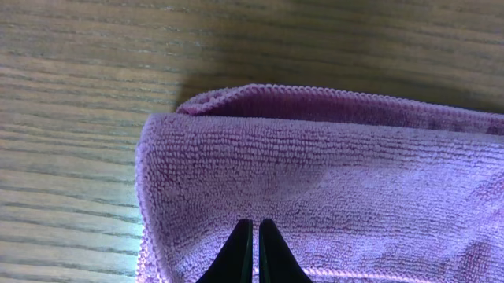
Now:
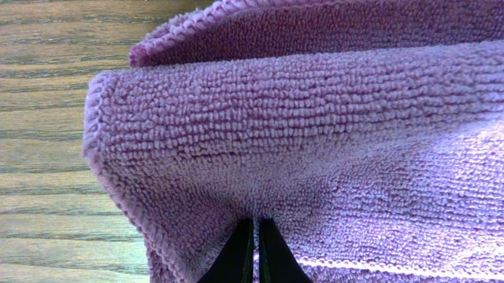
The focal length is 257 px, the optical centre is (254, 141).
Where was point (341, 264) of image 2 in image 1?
out of view
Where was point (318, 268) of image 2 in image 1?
out of view
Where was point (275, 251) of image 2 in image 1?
on the gripper
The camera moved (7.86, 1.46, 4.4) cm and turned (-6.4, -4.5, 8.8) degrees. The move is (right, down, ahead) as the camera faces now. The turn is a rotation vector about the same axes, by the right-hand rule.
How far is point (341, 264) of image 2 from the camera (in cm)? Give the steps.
In image 1: out of view, so can't triangulate
Depth ≈ 8.9 cm
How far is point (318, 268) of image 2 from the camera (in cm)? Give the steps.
In image 1: out of view, so can't triangulate
Depth ≈ 9.1 cm
